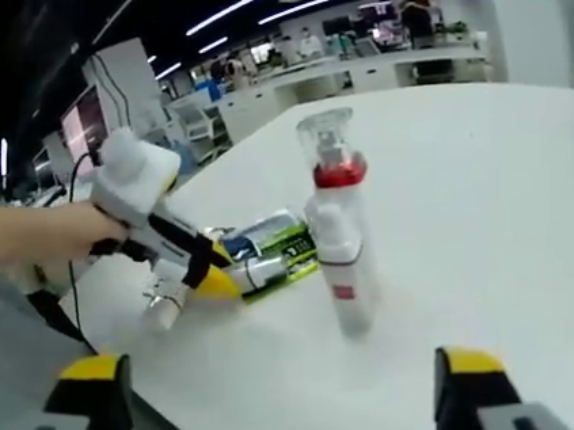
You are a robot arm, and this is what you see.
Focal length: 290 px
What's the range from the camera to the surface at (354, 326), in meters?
0.223 m
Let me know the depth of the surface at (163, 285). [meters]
0.331 m
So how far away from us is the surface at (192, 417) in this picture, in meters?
0.191 m
